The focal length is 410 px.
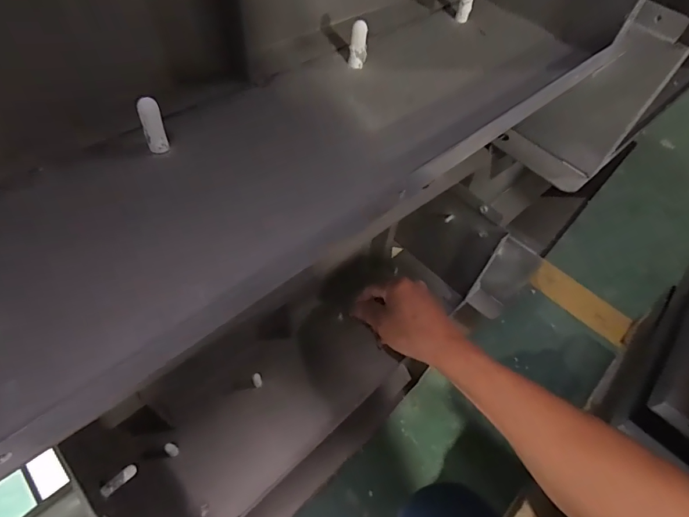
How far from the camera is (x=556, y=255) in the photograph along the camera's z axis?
1276 mm

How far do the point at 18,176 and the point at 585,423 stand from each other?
38.1 cm

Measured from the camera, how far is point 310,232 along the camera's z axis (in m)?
0.170

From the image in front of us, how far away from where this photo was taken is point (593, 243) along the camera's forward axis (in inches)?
48.54

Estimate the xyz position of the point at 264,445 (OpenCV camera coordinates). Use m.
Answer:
(-0.081, 0.193, 0.424)

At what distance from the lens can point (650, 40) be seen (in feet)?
1.125

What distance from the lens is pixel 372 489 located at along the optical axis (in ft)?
2.560

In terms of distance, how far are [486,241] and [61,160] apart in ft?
1.229

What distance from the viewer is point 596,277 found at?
1231mm

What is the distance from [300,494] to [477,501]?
32.3cm

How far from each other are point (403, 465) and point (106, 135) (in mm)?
800

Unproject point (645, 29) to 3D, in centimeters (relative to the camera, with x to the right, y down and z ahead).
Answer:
(25.1, -19.0, 34.2)

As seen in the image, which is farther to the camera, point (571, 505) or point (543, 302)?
point (543, 302)

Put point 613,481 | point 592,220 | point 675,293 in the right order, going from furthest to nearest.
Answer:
point 592,220, point 675,293, point 613,481

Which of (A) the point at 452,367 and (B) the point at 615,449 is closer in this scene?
(B) the point at 615,449

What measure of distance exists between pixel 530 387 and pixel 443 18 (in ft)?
0.949

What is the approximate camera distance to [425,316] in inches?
15.79

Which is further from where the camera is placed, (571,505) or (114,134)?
(571,505)

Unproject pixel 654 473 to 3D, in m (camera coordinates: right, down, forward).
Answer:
(0.212, 0.147, 0.279)

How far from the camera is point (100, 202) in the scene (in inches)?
7.02

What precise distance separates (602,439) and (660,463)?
0.116ft

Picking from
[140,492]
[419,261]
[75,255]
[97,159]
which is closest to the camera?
[75,255]

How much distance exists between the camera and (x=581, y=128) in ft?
1.385
